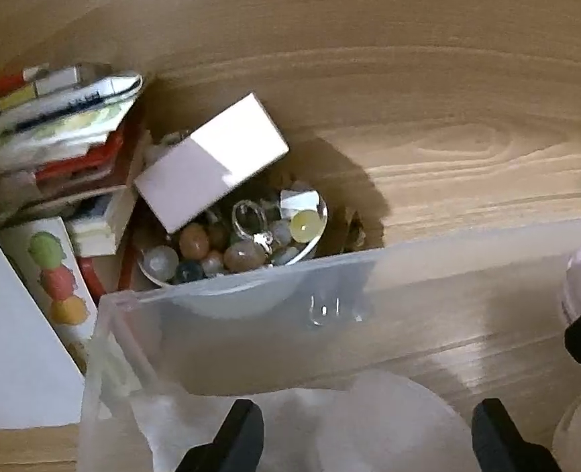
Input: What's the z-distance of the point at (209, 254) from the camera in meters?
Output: 0.201 m.
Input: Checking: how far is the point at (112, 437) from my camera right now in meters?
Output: 0.114 m.
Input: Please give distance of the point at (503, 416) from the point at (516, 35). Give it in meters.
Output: 0.264 m.
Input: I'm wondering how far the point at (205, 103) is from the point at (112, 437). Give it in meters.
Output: 0.196 m.
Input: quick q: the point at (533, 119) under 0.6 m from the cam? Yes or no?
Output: Yes.
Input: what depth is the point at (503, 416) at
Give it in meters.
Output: 0.088 m.
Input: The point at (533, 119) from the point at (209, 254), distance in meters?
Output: 0.260 m.
